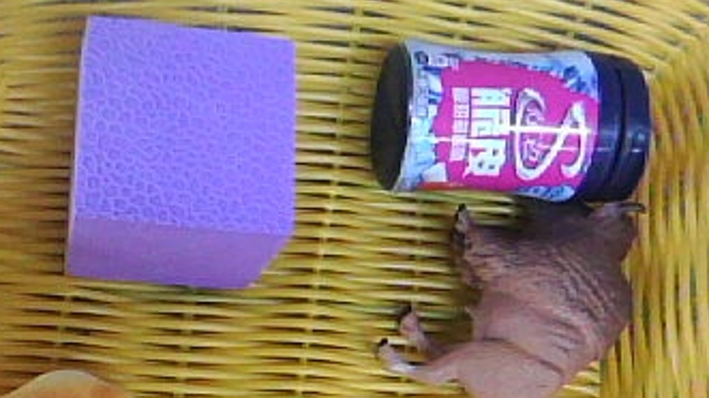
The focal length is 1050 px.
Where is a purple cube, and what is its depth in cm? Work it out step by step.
Pixel: (185, 163)
Edges: (176, 282), (196, 28)
Size in the image = √((196 − 176)² + (282 − 28)²) = 255 px
True size ≈ 7.6 cm
Depth = focal length × true size ÷ size in the image = 1050 × 7.6 ÷ 255 = 31.3 cm
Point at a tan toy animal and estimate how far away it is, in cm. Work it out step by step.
Pixel: (551, 313)
Edges: (456, 261), (608, 350)
Size in the image = √((608 − 456)² + (350 − 261)²) = 176 px
True size ≈ 5.4 cm
Depth = focal length × true size ÷ size in the image = 1050 × 5.4 ÷ 176 = 32.2 cm
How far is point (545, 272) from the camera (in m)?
0.325
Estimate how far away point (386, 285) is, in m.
0.351
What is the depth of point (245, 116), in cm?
29.5
